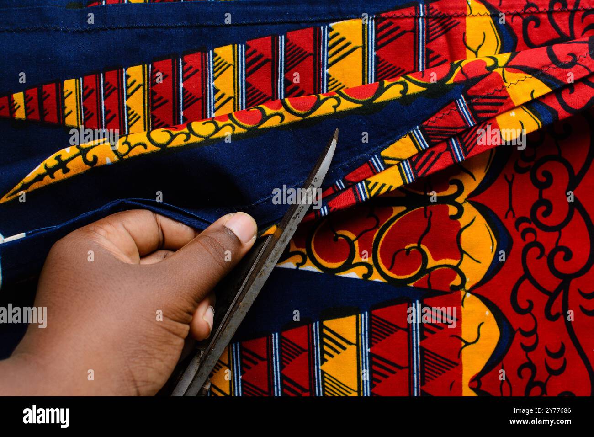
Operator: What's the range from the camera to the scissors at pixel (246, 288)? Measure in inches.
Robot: That's 10.9 inches.
